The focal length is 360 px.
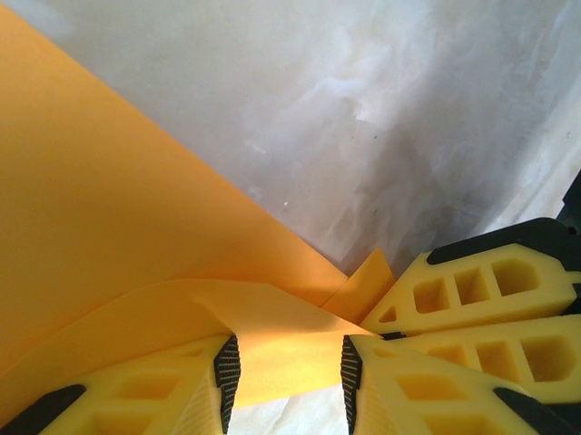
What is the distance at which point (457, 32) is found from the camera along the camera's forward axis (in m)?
0.11

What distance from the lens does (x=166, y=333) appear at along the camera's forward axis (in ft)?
0.25

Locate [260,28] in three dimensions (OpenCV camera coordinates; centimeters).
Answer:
(-0.5, -3.9, 7.3)

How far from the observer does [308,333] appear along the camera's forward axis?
104mm

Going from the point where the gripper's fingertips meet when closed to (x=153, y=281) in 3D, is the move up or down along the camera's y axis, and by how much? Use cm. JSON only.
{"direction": "up", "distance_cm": 2.2}

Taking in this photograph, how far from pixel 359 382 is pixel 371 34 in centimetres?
8.4

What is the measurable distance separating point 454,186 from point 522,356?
67 mm

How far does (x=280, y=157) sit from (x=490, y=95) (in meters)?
0.10

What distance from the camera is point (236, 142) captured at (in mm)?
77

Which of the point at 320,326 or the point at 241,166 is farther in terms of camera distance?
the point at 320,326

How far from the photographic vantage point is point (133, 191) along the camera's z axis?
0.07 metres

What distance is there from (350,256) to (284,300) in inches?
1.13

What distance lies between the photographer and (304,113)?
0.09 meters

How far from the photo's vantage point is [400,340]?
106mm

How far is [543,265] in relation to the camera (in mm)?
98

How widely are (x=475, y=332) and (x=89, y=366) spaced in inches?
3.74

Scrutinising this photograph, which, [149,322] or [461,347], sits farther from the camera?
[461,347]

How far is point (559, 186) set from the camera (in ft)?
0.68

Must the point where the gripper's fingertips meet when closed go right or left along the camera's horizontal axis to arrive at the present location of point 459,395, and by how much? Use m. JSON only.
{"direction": "right", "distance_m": 0.031}

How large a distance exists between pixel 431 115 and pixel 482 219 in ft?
0.23

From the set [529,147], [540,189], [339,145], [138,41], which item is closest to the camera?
[138,41]

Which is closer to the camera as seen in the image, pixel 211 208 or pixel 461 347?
pixel 211 208

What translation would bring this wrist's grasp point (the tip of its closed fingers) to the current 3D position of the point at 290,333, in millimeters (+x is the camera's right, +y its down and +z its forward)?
(1, -3, 6)

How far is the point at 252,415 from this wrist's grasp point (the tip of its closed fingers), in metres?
0.03

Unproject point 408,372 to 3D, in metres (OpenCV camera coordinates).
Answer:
(0.024, 0.030, 0.069)

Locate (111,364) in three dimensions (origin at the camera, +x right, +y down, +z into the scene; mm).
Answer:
(-35, 29, 71)

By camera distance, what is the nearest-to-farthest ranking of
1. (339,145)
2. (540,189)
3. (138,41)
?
(138,41) → (339,145) → (540,189)
